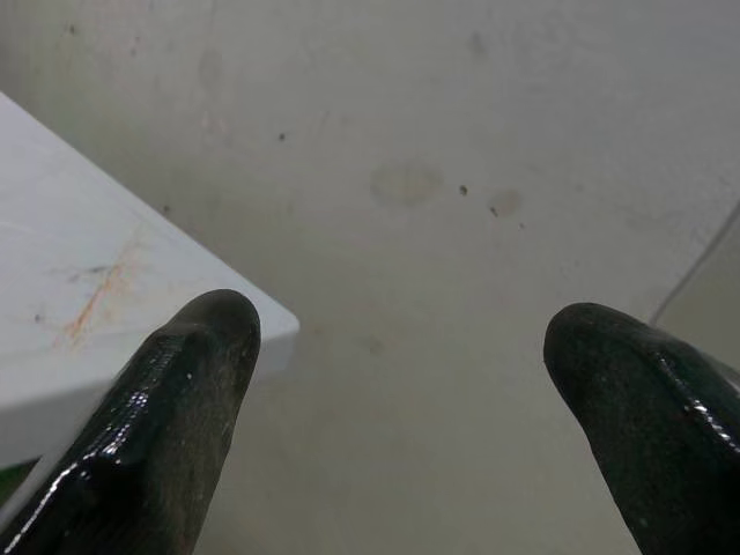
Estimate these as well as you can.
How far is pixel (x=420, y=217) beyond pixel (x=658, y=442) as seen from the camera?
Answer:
about 40.5 centimeters
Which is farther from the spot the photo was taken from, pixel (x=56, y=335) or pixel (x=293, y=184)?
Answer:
pixel (x=293, y=184)
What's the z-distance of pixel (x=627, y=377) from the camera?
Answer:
about 7.5 centimeters
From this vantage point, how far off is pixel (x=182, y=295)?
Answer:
about 40.1 centimeters
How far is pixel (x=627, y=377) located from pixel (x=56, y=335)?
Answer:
about 33.7 centimeters
